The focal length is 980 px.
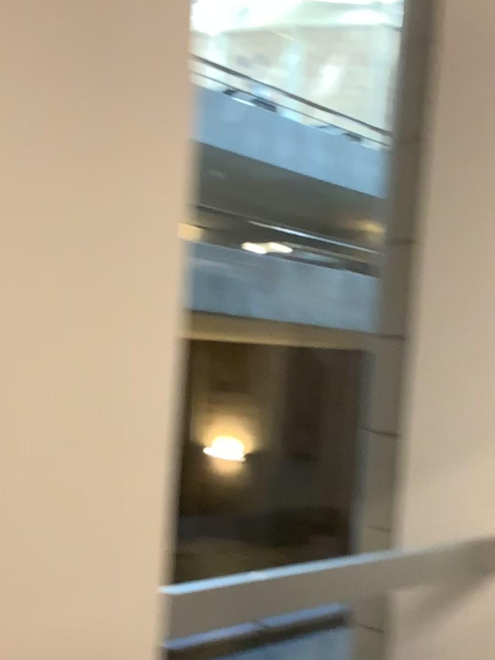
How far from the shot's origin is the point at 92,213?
2047mm

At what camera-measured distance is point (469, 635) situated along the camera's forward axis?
370 centimetres

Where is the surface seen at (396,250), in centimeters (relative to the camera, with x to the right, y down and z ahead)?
(60, -32, 400)

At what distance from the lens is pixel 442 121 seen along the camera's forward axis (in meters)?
3.90

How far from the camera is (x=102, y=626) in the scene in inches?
81.7

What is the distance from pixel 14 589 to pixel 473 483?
2248 millimetres

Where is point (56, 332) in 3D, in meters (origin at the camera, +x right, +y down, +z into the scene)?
(-0.38, 0.01, 1.98)

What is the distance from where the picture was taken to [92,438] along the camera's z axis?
2.05 meters

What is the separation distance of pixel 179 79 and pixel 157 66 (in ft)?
0.21

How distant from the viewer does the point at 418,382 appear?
12.7 ft

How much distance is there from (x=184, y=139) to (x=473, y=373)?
195 cm

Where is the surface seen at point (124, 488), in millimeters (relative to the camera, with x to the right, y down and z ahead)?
(-263, 341, 2112)

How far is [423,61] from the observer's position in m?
3.94

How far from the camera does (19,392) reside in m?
1.93

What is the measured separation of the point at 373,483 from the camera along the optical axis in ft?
13.1
